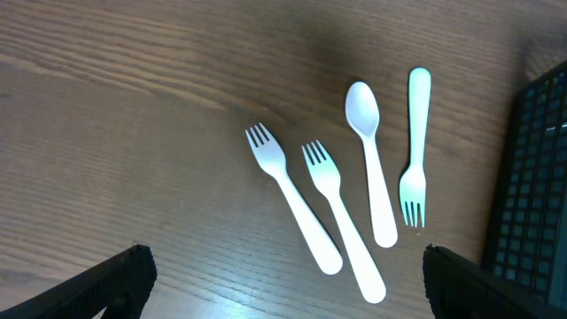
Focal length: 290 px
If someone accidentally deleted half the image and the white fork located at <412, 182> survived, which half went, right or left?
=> left
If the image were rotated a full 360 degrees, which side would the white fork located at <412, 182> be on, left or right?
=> right
